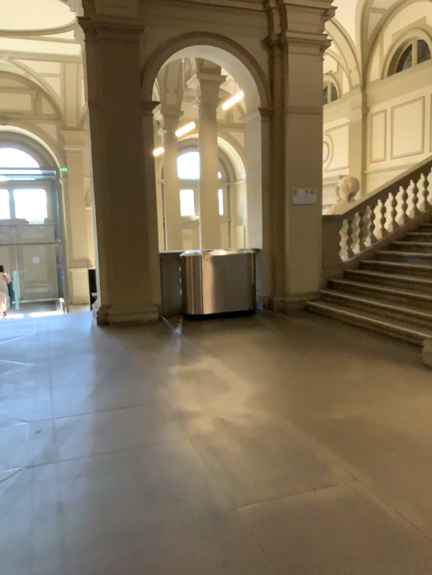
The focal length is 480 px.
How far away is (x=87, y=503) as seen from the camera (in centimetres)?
251

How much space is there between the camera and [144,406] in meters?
3.81

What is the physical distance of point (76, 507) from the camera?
97.4 inches

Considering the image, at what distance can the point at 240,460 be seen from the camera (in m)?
2.91

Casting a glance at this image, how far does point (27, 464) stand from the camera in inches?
116

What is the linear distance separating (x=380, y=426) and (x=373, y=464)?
1.84 ft

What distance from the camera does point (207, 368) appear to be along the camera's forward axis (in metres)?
4.73

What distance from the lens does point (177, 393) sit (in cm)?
408

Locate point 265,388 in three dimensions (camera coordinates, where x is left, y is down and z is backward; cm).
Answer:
(-42, 88, -415)

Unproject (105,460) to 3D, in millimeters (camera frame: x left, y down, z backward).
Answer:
(678, 1067, -2953)

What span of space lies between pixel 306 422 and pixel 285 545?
1.35 meters

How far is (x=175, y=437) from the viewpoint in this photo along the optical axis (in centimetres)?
323

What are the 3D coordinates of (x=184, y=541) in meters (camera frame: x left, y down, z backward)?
(0.15, 1.16, -2.19)

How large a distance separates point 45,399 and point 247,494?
7.11ft

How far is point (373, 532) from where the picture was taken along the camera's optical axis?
87.4 inches
